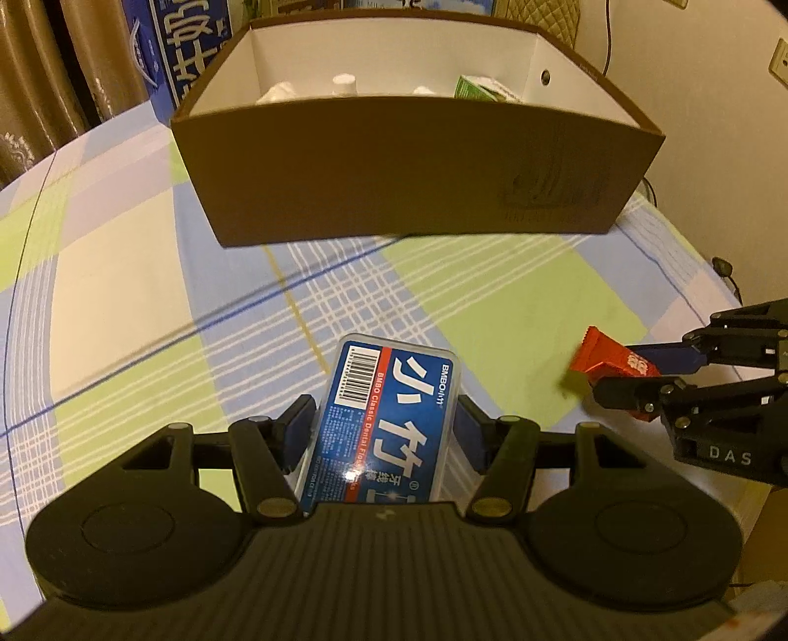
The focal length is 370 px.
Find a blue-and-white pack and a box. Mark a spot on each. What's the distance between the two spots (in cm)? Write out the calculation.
Blue-and-white pack: pixel (378, 446), depth ≈ 13.2 cm
Box: pixel (384, 161), depth ≈ 21.3 cm
Offset in the image plane ≈ 14.3 cm
Depth offset = 21.3 − 13.2 = 8.1 cm
Straight-line distance = √(offset in the image plane² + depth offset²) = √(14.3² + 8.1²) = 16.4 cm
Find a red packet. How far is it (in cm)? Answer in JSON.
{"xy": [600, 357], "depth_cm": 17.4}
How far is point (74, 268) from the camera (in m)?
0.253
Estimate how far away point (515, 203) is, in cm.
25.4
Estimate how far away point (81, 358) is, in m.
0.212
